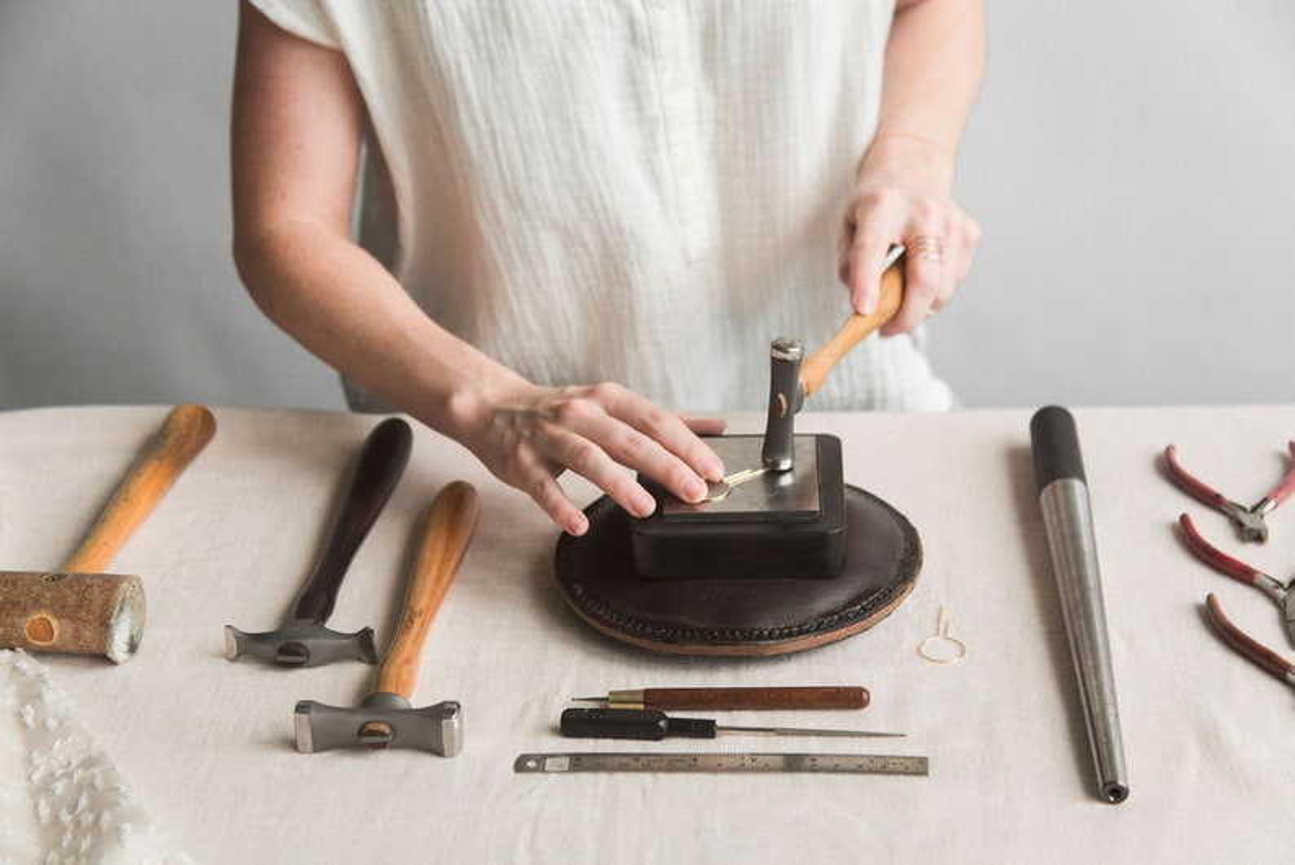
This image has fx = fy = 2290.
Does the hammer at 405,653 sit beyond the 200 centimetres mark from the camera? no
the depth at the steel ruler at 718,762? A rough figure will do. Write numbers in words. ninety-two centimetres
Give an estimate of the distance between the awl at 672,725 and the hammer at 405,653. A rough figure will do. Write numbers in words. thirteen centimetres
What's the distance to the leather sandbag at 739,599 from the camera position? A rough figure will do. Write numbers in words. ninety-nine centimetres
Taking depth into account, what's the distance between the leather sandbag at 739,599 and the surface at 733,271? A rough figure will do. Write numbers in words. thirty-eight centimetres
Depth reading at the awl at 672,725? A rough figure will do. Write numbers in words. ninety-four centimetres
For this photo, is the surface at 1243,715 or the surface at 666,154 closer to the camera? the surface at 1243,715
